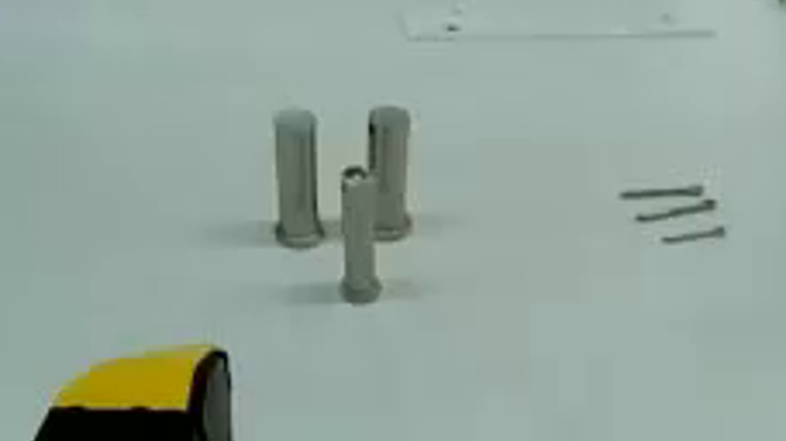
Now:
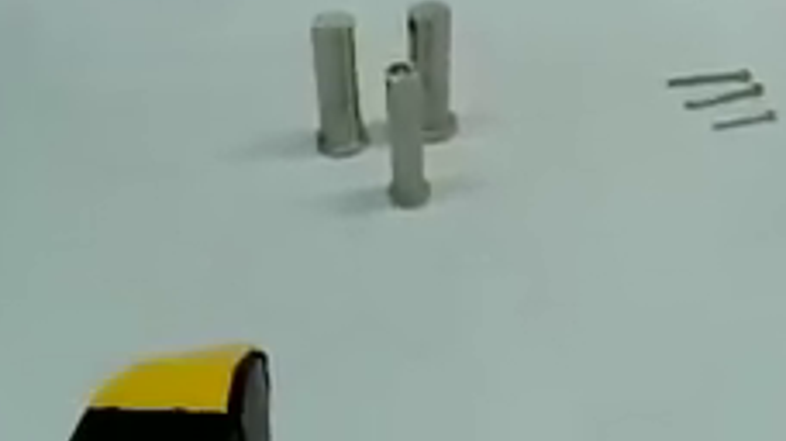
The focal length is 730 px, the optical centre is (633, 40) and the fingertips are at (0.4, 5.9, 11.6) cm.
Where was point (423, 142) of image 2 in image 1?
[376, 242]
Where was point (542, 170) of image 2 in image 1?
[493, 275]
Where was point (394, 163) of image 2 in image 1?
[347, 261]
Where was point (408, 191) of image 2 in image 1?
[359, 288]
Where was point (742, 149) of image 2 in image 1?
[695, 261]
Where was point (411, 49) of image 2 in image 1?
[370, 152]
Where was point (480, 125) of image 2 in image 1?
[436, 227]
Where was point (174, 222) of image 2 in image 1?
[131, 296]
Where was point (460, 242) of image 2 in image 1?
[410, 337]
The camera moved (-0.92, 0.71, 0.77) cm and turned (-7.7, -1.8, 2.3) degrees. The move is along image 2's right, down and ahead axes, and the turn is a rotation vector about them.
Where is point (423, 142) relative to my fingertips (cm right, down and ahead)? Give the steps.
Same point in image 1: (376, 242)
Lens distortion: too large to triangulate
Depth by eye ≈ 28.8 cm
Right of the camera ≈ -8.6 cm
Down from the camera ≈ 4.1 cm
From the fingertips = (right, down, depth) − fingertips = (-8.6, 4.1, 28.8) − (0.4, 5.9, 11.6) = (-9.0, -1.8, 17.2) cm
Between the fingers? no
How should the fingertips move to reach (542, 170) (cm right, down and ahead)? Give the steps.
Same point in image 1: (493, 275)
Lens distortion: too large to triangulate
Depth by eye ≈ 33.1 cm
Right of the camera = (x − centre x) × depth / focal length = (542 − 633) × 33.1 / 730 = -4.1 cm
Down from the camera = (y − centre y) × depth / focal length = (170 − 40) × 33.1 / 730 = 5.9 cm
From the fingertips = (right, down, depth) − fingertips = (-4.1, 5.9, 33.1) − (0.4, 5.9, 11.6) = (-4.5, 0.0, 21.5) cm
Between the fingers? no
